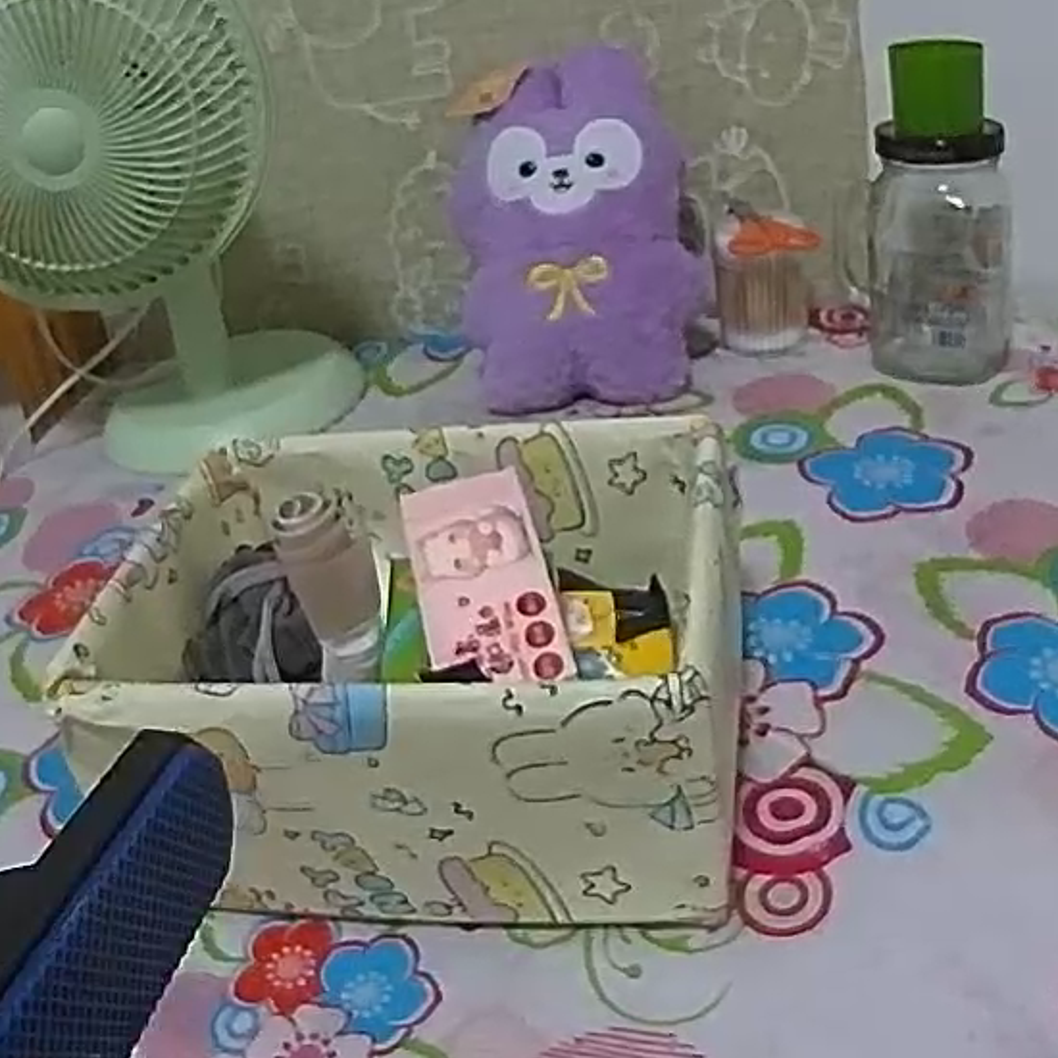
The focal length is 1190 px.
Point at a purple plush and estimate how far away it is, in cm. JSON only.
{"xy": [572, 172], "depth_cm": 67.0}
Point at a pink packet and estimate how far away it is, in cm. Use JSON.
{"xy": [485, 589], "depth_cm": 34.4}
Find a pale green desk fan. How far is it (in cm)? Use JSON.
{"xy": [79, 77], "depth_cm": 51.4}
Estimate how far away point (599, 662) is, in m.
0.36
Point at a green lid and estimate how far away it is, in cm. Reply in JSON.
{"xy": [933, 77], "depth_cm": 60.3}
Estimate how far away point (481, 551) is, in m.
0.36
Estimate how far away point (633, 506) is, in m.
0.43
